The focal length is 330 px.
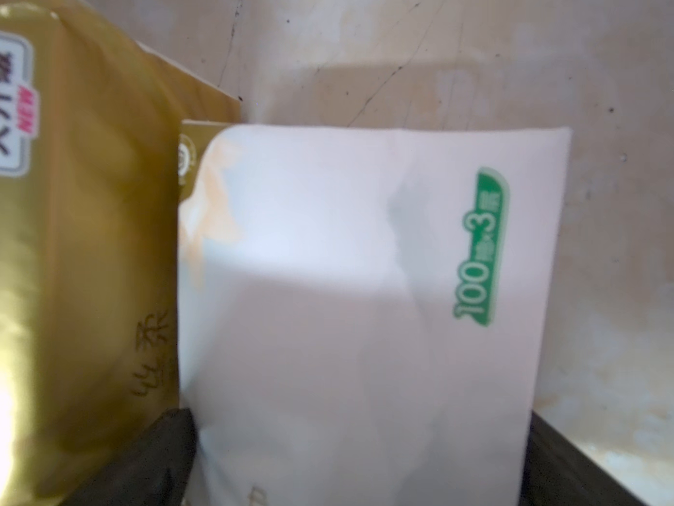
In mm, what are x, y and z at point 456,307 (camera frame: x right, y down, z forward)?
(26, 11, 70)

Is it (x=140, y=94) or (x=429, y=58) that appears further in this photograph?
(x=429, y=58)

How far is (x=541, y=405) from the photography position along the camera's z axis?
11.7cm

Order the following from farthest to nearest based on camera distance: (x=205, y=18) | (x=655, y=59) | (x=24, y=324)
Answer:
(x=205, y=18) → (x=655, y=59) → (x=24, y=324)

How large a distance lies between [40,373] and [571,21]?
0.556ft

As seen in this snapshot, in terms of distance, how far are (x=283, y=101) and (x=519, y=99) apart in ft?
0.274

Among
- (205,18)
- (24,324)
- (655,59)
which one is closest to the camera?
(24,324)

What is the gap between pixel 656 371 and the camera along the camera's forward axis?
109mm

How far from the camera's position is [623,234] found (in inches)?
4.21

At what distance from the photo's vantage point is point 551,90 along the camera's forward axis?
0.107 metres

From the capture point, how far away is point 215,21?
0.125 m

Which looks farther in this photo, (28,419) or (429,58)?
(429,58)

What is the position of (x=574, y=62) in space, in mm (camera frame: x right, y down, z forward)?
(78, -58, 105)

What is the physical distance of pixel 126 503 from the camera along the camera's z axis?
7.1cm

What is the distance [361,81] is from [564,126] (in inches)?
2.77

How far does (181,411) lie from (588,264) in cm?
13.3

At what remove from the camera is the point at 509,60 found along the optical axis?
10.8 centimetres

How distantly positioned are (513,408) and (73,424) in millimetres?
96

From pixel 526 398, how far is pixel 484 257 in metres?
0.030

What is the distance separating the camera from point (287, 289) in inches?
3.01

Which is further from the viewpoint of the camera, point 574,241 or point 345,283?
point 574,241

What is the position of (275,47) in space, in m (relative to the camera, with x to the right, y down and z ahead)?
(-0.023, -0.072, 0.122)

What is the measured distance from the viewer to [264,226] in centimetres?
7.6
